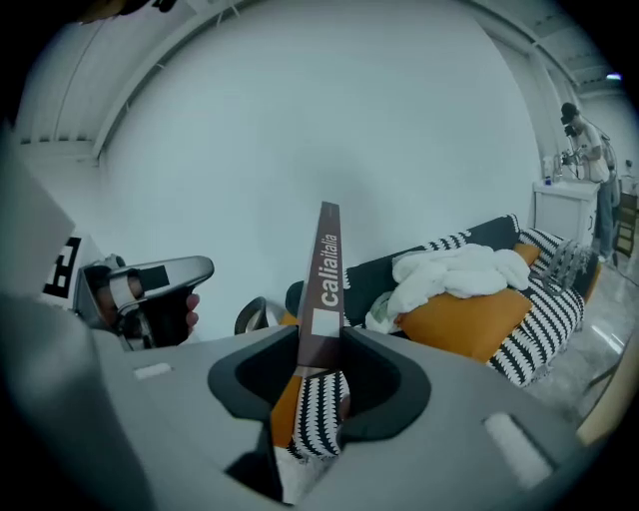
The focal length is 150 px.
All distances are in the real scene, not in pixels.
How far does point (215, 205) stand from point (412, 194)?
100.7 cm

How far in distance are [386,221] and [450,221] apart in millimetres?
367

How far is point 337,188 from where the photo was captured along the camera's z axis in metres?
0.640

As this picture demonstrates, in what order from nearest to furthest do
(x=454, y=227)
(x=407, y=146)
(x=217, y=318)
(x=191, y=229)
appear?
(x=407, y=146)
(x=454, y=227)
(x=191, y=229)
(x=217, y=318)

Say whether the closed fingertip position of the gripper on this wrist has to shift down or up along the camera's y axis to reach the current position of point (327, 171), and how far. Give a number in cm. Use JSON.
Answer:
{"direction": "up", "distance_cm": 43.0}

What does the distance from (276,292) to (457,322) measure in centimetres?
84.4

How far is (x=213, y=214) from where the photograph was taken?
2.339 feet

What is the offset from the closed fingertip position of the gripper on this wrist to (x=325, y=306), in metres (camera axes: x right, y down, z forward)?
(0.010, -0.013, 0.008)

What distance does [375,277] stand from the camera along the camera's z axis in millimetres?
696

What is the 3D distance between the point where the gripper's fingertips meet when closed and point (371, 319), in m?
0.625

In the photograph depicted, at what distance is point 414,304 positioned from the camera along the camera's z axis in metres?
0.521

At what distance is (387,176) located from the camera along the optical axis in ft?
1.985

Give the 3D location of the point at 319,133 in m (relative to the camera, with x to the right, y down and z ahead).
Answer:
(-0.016, -0.547, 0.565)

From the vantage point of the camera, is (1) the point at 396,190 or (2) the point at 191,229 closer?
(1) the point at 396,190

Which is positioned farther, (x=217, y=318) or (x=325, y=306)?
(x=217, y=318)

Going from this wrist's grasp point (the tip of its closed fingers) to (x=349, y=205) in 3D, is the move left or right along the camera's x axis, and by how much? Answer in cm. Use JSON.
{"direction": "right", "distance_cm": 13.1}

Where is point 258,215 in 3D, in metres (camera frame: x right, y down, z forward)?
(-0.319, -0.203, 0.702)

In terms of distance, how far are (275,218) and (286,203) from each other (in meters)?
0.091

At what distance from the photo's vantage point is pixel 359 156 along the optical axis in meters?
0.587

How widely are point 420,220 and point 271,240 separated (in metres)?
0.749

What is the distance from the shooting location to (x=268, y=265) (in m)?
0.783

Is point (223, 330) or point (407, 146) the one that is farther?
point (223, 330)

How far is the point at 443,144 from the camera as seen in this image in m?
0.520

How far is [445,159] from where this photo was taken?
54.4cm

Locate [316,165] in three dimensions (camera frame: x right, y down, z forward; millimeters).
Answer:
(-29, -405, 615)

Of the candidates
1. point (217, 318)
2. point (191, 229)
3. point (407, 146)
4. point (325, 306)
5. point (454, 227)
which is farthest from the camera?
point (217, 318)

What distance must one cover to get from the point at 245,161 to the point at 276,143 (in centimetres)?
17.6
